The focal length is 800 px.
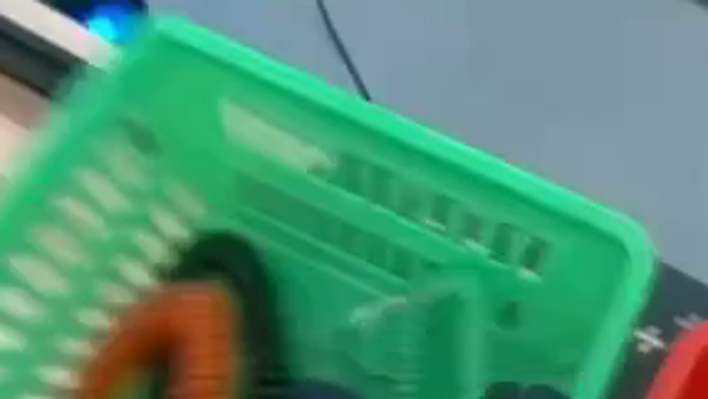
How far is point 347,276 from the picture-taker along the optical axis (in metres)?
0.20

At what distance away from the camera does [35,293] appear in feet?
0.54

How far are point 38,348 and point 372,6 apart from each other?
52.43 inches

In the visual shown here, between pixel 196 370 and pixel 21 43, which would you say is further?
pixel 21 43

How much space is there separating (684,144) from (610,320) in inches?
49.08

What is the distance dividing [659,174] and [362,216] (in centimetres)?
117.6

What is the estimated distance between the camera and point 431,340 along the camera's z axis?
0.18 metres

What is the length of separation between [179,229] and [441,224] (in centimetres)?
6.3

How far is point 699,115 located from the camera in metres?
1.30

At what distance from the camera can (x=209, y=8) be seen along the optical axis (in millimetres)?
1461

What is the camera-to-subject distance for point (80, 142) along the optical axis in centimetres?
16.3

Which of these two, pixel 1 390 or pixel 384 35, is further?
pixel 384 35

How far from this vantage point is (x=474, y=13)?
4.673 ft

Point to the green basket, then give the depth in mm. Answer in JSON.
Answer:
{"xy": [45, 397], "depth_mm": 171}

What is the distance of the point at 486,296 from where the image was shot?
17.3cm

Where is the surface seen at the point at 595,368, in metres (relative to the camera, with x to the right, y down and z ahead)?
(0.042, 0.029, 0.132)

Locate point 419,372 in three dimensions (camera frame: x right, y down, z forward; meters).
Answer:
(0.015, 0.039, 0.178)

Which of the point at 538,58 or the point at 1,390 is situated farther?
the point at 538,58
